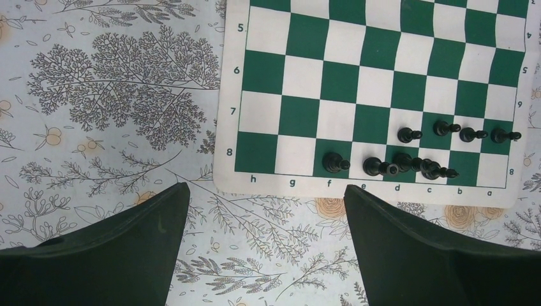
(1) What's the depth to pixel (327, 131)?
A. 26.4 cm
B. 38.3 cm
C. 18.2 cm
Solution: A
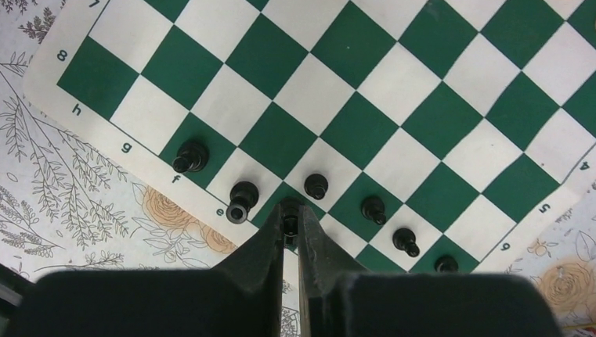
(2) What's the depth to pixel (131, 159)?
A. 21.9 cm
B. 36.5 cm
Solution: A
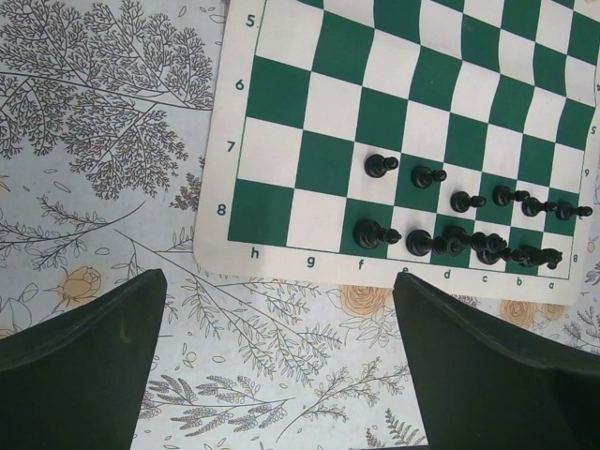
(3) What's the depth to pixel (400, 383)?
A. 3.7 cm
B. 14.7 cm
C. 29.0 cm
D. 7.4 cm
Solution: C
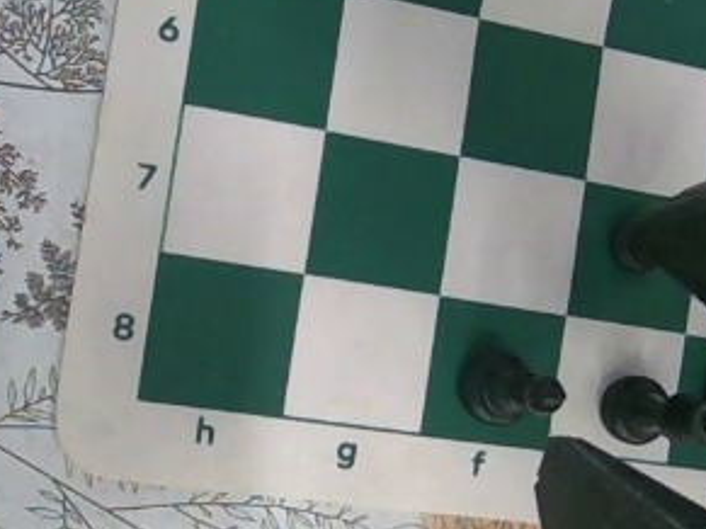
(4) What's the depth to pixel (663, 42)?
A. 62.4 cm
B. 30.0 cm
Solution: B
